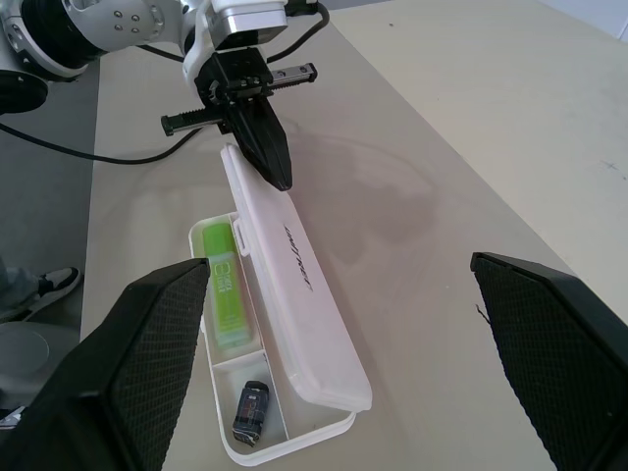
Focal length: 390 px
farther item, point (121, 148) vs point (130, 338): Point (121, 148)
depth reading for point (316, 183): 40.0 cm
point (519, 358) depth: 8.0 cm
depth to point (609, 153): 41.4 cm
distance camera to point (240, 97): 26.4 cm
